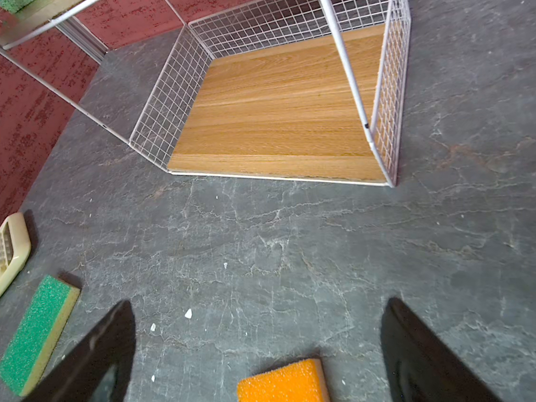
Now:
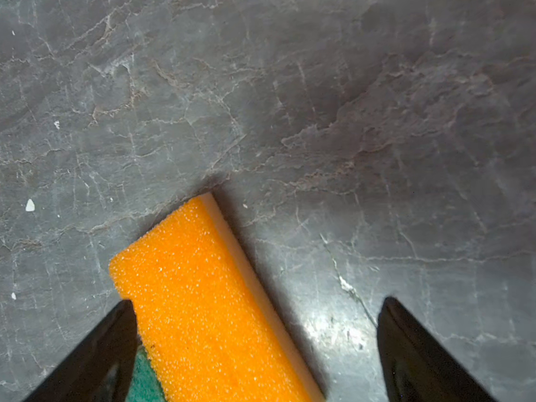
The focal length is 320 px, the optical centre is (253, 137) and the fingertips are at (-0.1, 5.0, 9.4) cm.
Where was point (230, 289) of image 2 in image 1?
out of view
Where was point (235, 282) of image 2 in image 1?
out of view
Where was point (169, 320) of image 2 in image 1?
out of view
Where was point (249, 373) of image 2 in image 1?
out of view
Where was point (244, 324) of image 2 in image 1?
out of view
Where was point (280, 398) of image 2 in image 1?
out of view
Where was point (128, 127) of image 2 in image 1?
[272, 286]
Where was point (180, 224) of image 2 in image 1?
[297, 375]
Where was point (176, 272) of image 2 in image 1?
out of view
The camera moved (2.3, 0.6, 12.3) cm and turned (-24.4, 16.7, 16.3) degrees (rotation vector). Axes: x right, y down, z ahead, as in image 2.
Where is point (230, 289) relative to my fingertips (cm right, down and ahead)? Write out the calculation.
Same point in image 1: out of view, so can't triangulate
Estimated depth: about 15.5 cm
Right of the camera: about -1.1 cm
Down from the camera: about 6.9 cm
From the fingertips = (right, down, depth) - fingertips = (-1.1, 6.9, 15.5) - (-0.1, 5.0, 9.4) = (-1.0, 1.9, 6.1) cm
Would the fingertips close on that exact spot? no
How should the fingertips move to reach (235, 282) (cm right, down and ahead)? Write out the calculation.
Same point in image 1: out of view, so can't triangulate
Estimated depth: about 15.5 cm
Right of the camera: about -0.9 cm
Down from the camera: about 6.6 cm
From the fingertips = (right, down, depth) - fingertips = (-0.9, 6.6, 15.5) - (-0.1, 5.0, 9.4) = (-0.8, 1.6, 6.1) cm
Would the fingertips close on that exact spot? no
